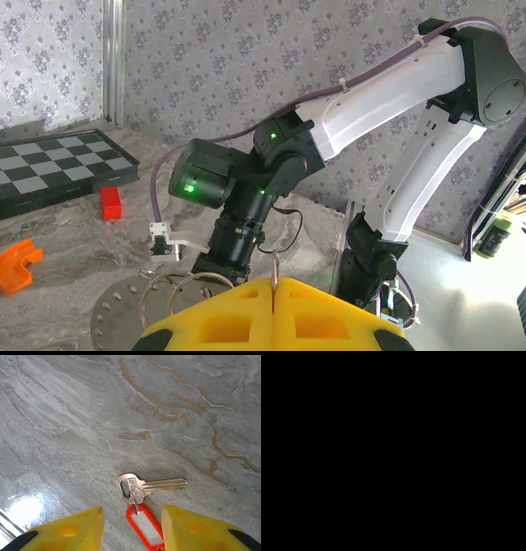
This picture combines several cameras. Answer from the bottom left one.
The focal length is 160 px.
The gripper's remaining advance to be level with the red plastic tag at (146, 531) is 2.0 cm.
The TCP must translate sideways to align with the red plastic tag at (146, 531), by 1.1 cm to the right.
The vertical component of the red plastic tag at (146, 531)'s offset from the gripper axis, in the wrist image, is 4.0 cm down.
